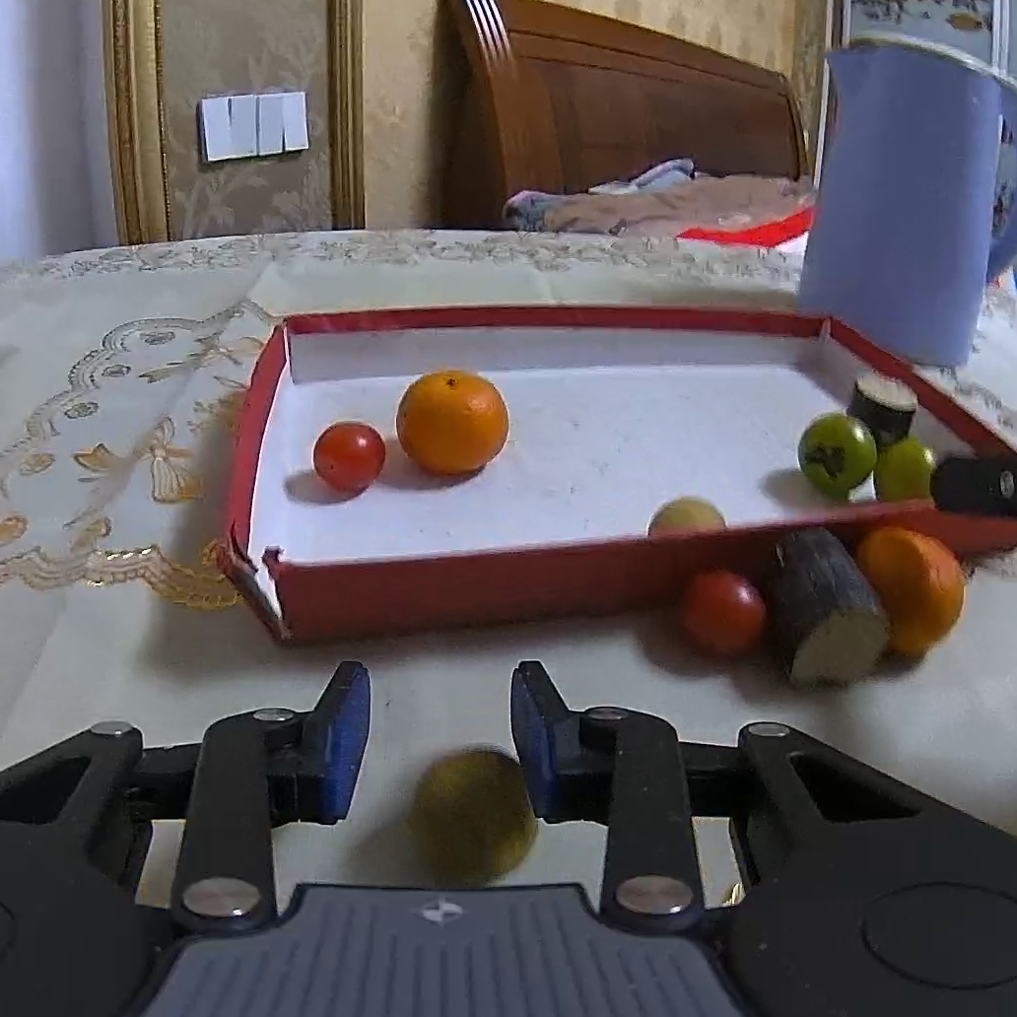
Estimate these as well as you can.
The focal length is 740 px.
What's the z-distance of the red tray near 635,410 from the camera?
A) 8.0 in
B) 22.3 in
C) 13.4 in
C) 13.4 in
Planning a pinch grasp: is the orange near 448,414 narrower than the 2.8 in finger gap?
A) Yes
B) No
A) Yes
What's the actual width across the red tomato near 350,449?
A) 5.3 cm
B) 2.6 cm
B) 2.6 cm
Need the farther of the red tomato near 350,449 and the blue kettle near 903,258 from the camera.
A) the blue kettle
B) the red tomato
A) the blue kettle
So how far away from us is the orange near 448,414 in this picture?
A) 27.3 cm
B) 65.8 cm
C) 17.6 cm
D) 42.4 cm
A) 27.3 cm
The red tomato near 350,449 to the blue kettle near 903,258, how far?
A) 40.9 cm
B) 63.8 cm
A) 40.9 cm
